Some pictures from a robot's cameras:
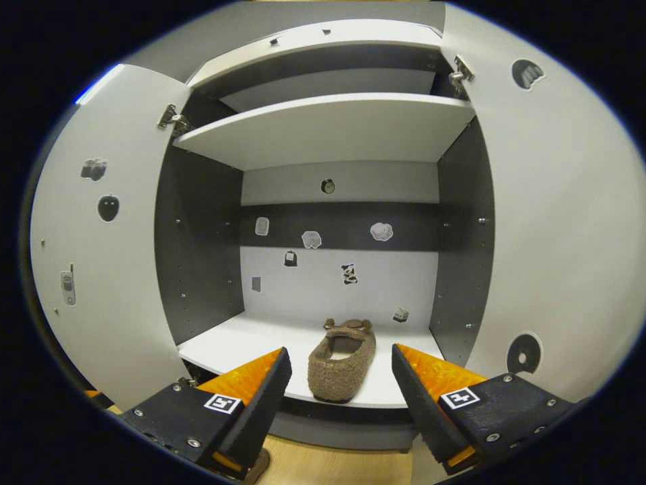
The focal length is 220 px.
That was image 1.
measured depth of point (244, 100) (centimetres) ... 38
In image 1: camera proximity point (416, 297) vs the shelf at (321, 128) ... shelf at (321, 128)
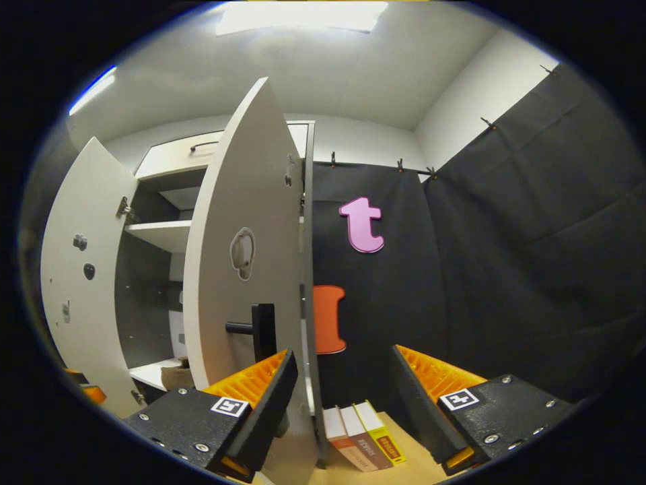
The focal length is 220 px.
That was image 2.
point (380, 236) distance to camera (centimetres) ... 89
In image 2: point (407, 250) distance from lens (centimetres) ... 85
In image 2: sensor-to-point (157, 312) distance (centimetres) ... 52
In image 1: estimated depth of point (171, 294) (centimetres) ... 32
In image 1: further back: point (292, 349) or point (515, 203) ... point (292, 349)
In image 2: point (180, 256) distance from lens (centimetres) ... 65
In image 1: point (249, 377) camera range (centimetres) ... 10
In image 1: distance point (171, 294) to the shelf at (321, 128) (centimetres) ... 43
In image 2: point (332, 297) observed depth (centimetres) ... 82
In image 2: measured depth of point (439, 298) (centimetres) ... 76
